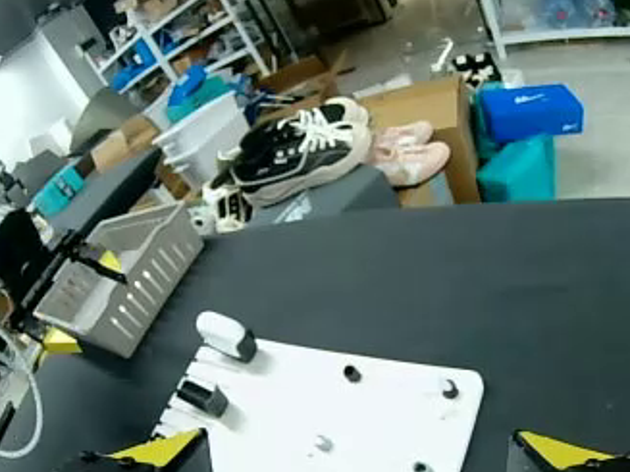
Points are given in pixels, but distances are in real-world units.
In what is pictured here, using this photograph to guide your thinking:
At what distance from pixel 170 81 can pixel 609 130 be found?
404.4 centimetres

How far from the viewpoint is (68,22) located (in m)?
3.989

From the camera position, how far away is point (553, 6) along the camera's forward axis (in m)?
2.209

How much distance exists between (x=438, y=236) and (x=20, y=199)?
2.137m

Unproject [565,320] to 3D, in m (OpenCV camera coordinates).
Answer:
(0.187, 0.060, 0.258)

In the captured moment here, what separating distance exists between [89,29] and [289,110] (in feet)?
12.660

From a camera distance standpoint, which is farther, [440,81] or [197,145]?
[197,145]

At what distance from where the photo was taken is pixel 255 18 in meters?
3.083

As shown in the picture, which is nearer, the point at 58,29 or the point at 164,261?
the point at 164,261

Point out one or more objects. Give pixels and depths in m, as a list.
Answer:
- board (316, 403): 0.303 m
- case (222, 334): 0.358 m

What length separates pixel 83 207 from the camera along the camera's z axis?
1.507m

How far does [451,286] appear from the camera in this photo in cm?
33.7

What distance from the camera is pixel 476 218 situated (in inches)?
15.18

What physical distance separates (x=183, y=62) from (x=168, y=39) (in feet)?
1.323

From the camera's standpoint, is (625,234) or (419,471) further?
(625,234)

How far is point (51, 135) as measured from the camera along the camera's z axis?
12.951 ft

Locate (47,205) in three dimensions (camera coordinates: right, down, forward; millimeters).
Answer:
(-1491, -217, 1908)

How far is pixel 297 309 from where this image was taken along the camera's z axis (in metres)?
0.411
